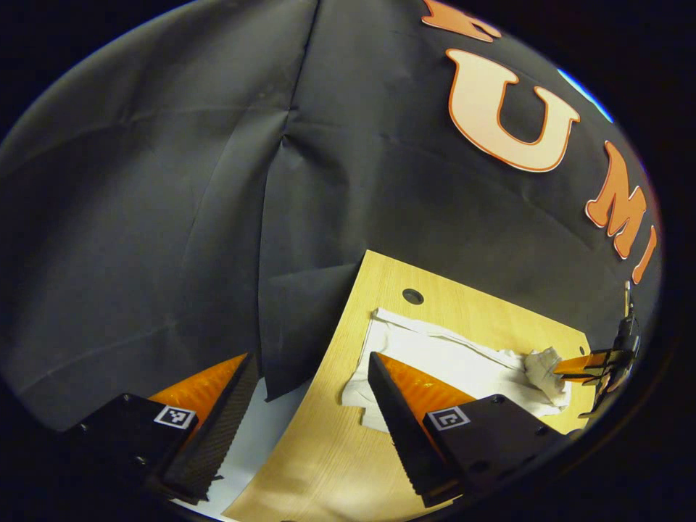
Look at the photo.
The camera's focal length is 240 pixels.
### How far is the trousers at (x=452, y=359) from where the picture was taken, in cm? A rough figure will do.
38 centimetres

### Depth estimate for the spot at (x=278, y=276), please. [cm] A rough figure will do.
48 centimetres

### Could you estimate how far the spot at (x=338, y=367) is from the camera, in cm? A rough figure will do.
33 centimetres

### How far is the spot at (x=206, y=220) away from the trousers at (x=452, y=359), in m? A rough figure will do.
0.53 metres

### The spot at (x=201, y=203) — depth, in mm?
307 millimetres

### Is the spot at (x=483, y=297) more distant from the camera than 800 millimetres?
no

